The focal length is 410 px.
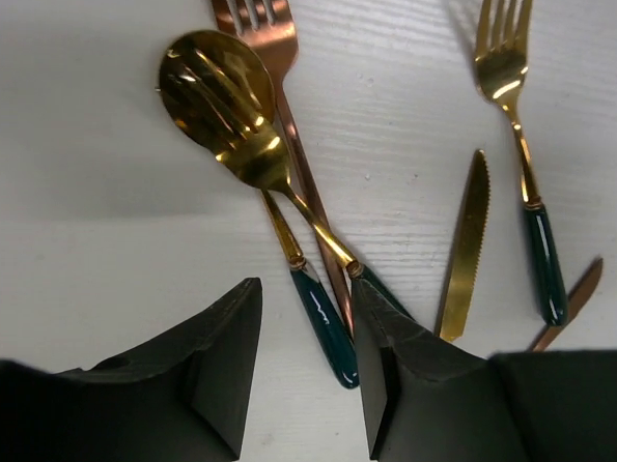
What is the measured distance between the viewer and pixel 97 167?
16.3cm

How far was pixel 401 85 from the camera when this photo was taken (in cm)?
16.9

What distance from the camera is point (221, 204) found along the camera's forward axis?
0.578ft

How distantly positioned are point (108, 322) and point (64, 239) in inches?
1.73

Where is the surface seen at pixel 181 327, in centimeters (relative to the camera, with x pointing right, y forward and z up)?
(-3.0, 9.8, -2.3)

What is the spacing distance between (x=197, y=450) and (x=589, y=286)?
0.242 meters

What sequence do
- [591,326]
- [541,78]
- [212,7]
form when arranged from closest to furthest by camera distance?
[212,7] < [541,78] < [591,326]

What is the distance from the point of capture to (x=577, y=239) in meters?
0.217

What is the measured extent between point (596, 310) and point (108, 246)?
275 mm

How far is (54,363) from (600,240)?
0.292 m

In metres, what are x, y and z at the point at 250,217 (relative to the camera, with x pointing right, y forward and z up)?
(-0.026, 0.181, 0.006)

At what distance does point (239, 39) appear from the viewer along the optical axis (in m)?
0.141

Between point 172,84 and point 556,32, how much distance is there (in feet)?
0.521

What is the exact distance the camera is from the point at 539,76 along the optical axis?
0.177 m

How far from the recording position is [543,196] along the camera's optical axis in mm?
202

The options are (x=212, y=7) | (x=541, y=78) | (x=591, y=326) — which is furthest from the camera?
(x=591, y=326)

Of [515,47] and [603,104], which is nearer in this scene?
[515,47]

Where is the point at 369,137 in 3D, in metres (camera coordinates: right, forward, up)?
(0.026, 0.175, 0.040)

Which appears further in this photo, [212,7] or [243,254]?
[243,254]

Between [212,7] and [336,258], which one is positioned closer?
[212,7]

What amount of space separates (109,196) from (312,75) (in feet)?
0.314

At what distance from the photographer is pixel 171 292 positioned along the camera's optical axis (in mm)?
189

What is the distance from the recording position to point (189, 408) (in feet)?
0.236
